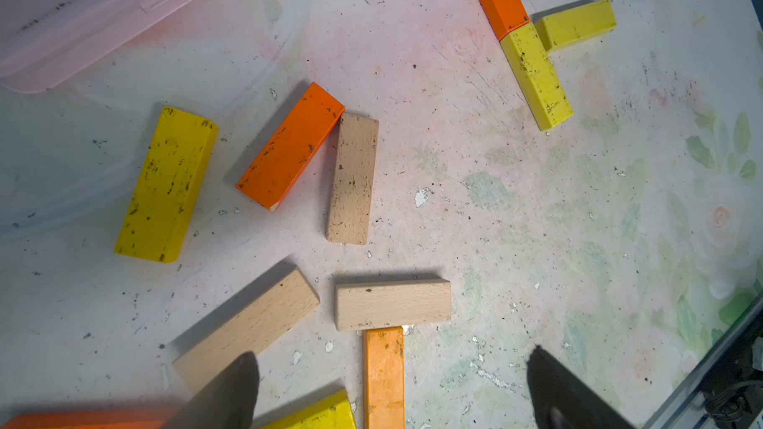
Q1. The gripper should point straight at the yellow block at (174, 166). How far must it move in each in-plane direction?
(1) right: 13.7 cm and down: 2.4 cm
(2) left: 13.7 cm and down: 2.4 cm
(3) right: 13.7 cm and up: 2.4 cm
(4) left: 13.7 cm and up: 2.4 cm
A1. (4)

Q2. Before grasping the orange block at (269, 179), what lateral and vertical alignment move is needed?
(1) right: 8.4 cm and up: 1.1 cm
(2) left: 8.4 cm and up: 1.1 cm
A2. (2)

Q3. How much more forward travel do the fingers need to be level with the yellow block at (174, 166)?
(1) 3.5 cm
(2) 10.3 cm
(3) 2.1 cm
(4) 6.0 cm
A3. (2)

Q4. Range to the orange bar at (383, 354)?
(1) 4.6 cm
(2) 9.8 cm
(3) 20.7 cm
A4. (3)

Q5. Could you estimate how far the orange block at (269, 179) is from the camera?
(1) 19.1 cm
(2) 11.8 cm
A5. (1)

